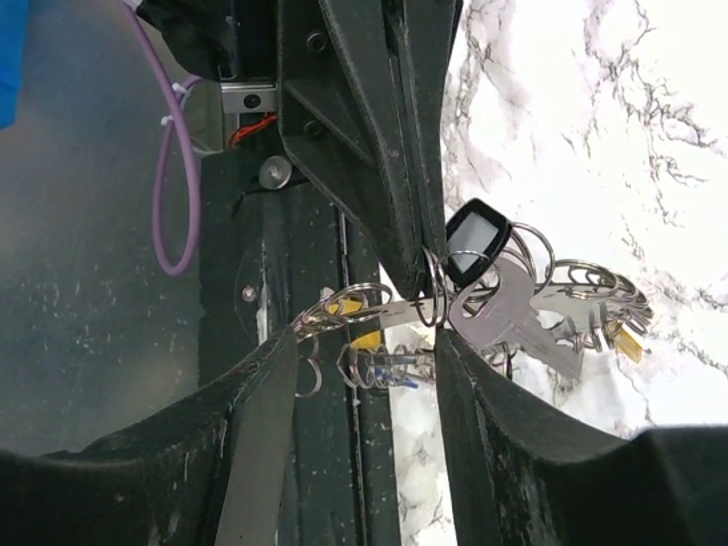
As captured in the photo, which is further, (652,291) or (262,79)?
(652,291)

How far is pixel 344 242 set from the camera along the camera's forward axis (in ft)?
1.32

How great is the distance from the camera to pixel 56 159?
1.794 ft

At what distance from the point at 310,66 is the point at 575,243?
0.23 metres

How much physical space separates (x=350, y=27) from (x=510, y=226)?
0.215ft

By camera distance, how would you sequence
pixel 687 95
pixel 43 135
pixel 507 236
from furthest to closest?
pixel 43 135 > pixel 687 95 > pixel 507 236

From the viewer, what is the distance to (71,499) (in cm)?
4.8

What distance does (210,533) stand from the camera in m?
0.08

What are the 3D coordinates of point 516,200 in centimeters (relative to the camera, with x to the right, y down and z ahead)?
(10.5, -5.0, 35.6)

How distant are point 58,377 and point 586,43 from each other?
511 mm

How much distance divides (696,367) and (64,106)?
62.3 cm

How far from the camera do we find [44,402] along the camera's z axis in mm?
469

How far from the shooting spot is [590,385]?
1.017 ft

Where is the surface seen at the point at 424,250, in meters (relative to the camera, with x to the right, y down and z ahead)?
(0.016, -0.006, 0.141)

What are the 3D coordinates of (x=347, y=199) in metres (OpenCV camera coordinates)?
(-0.005, -0.023, 0.168)

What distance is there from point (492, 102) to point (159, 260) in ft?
0.96

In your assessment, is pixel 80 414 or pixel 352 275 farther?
pixel 80 414

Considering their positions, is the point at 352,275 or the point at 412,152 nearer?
the point at 412,152

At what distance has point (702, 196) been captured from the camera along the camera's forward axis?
0.31 metres

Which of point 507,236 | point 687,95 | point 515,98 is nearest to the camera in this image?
point 507,236

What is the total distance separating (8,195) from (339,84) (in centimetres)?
54.2

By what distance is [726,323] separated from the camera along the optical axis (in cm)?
29.1

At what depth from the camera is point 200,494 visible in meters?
0.07
